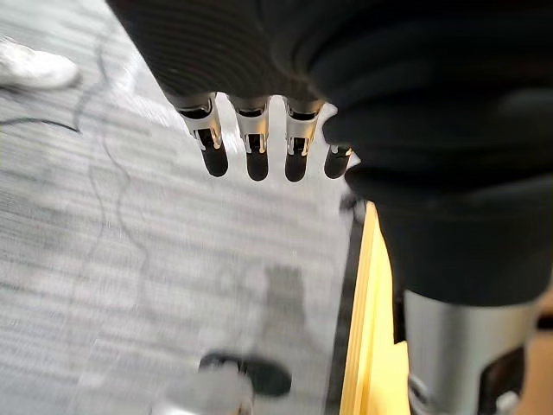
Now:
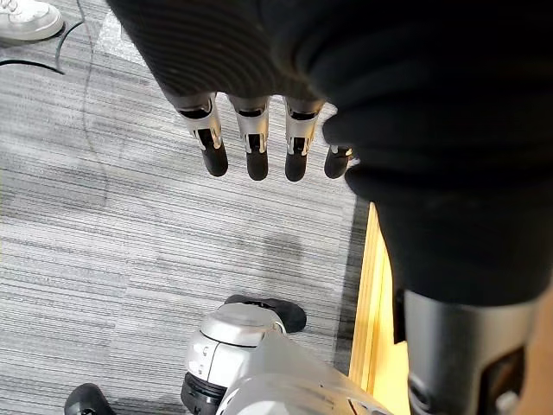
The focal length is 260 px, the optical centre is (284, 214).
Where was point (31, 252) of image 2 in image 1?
[2, 294]
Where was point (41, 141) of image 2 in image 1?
[35, 181]
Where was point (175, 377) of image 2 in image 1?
out of view
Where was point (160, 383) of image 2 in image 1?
out of view
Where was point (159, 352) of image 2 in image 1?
[123, 414]
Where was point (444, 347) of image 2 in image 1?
on the gripper
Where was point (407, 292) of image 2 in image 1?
on the gripper
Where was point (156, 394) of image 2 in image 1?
out of view
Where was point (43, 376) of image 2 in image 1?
out of view
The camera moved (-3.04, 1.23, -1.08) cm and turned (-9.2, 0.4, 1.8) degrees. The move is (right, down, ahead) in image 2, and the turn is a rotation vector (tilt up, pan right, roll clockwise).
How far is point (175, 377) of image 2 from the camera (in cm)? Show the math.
In image 1: out of view, so can't triangulate
Depth ≈ 51.4 cm
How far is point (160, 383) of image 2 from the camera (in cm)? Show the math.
In image 1: out of view, so can't triangulate
Depth ≈ 50.9 cm
